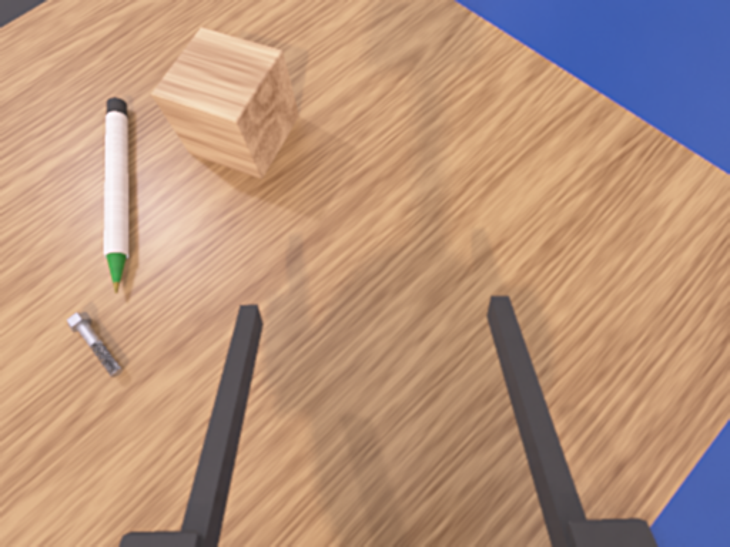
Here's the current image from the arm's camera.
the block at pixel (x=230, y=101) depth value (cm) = 18.6
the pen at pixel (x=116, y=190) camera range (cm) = 21.1
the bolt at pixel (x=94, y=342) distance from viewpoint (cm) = 18.7
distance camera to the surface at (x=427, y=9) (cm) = 25.9
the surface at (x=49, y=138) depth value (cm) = 23.6
